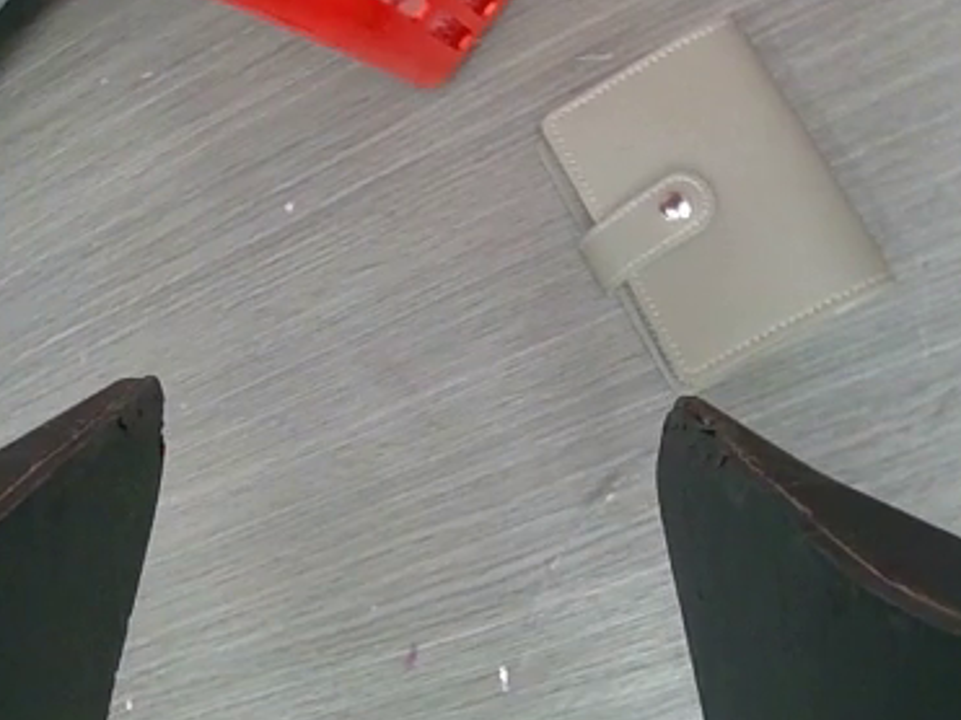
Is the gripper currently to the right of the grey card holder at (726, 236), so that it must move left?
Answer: No.
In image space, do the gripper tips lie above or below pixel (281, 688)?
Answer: Above.
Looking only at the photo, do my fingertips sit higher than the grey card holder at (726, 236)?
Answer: No.
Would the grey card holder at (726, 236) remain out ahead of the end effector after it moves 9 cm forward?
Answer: Yes.
